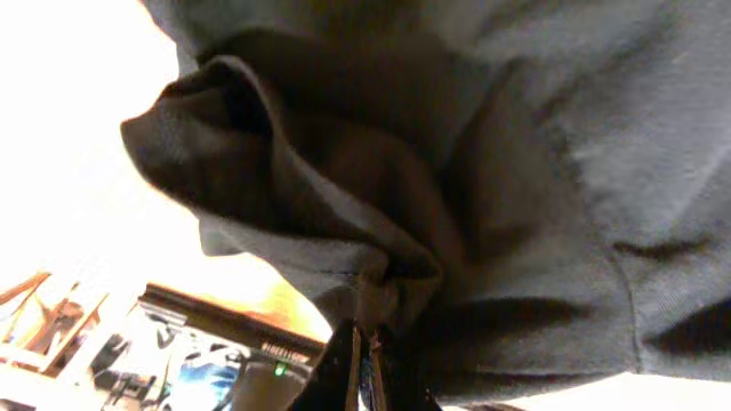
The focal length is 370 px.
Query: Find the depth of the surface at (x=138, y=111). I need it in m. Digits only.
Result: 0.198
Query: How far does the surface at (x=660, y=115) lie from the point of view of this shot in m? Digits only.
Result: 0.135
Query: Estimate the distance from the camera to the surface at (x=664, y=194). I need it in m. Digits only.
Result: 0.150
